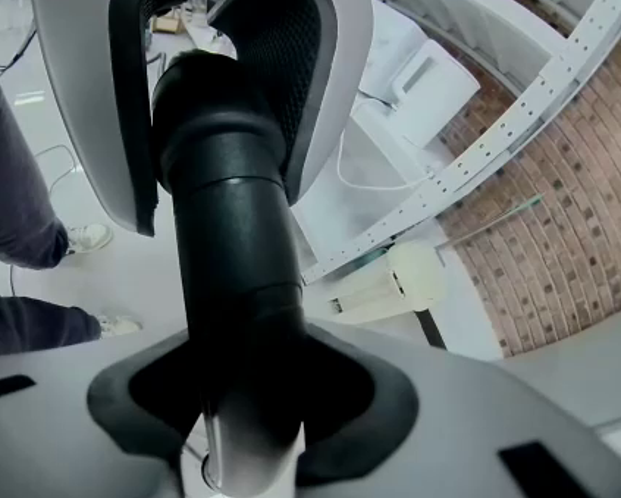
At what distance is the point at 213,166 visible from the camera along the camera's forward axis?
0.056m

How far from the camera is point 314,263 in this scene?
974 millimetres

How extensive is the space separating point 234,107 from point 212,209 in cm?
3.5

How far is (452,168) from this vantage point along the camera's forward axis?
457 millimetres

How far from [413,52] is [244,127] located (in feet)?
2.282

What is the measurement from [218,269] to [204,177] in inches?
1.26

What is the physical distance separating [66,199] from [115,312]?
0.529 m

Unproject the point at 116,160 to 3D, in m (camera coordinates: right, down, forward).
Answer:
(-0.055, -0.024, 0.045)

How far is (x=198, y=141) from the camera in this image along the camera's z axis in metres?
0.054

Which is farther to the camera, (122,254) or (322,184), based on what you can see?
(322,184)

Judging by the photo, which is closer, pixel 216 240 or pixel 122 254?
pixel 216 240

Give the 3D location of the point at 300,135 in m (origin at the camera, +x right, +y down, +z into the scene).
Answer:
(-0.002, -0.041, 0.074)

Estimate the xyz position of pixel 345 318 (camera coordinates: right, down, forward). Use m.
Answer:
(0.151, 0.288, 0.953)

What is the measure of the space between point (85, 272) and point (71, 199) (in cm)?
35.0

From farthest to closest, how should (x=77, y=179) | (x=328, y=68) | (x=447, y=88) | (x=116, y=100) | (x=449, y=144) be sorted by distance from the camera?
(x=449, y=144)
(x=77, y=179)
(x=447, y=88)
(x=328, y=68)
(x=116, y=100)

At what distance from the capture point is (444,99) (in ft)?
1.595

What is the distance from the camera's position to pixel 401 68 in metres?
0.491

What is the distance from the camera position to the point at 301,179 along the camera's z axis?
0.090 meters

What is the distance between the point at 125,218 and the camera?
5.9cm

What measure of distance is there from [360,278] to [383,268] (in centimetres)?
14.0

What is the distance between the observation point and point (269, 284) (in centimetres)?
7.8

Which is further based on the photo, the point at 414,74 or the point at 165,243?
the point at 165,243

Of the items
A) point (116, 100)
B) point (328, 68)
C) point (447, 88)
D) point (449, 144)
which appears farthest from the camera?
point (449, 144)
